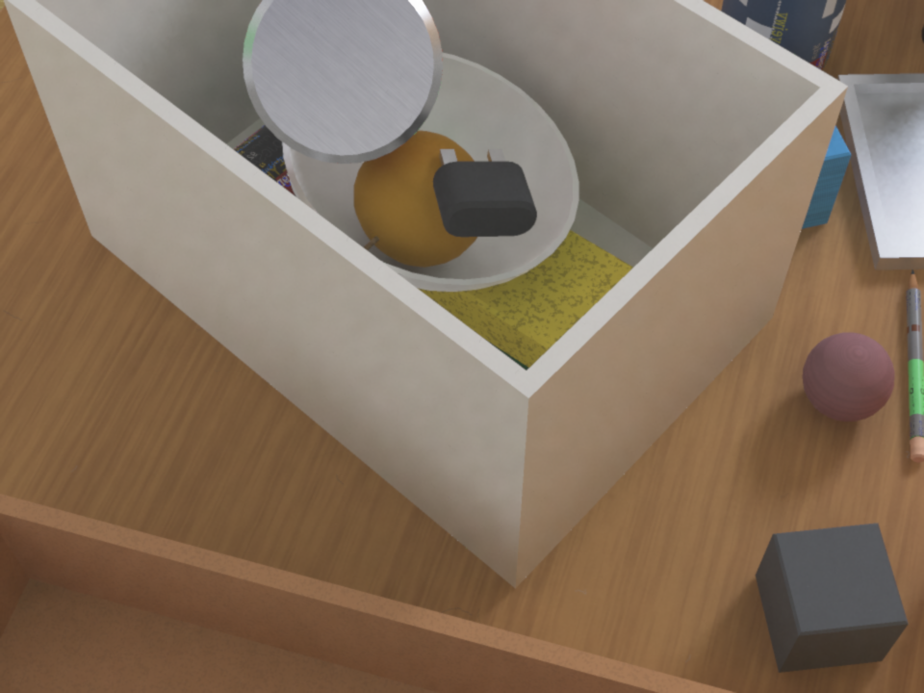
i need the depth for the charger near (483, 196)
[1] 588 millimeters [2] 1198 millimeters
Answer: 1
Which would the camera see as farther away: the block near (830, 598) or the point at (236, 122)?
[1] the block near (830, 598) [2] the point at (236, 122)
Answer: 2
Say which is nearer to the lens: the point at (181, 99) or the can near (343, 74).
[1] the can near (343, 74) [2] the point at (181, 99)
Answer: 1
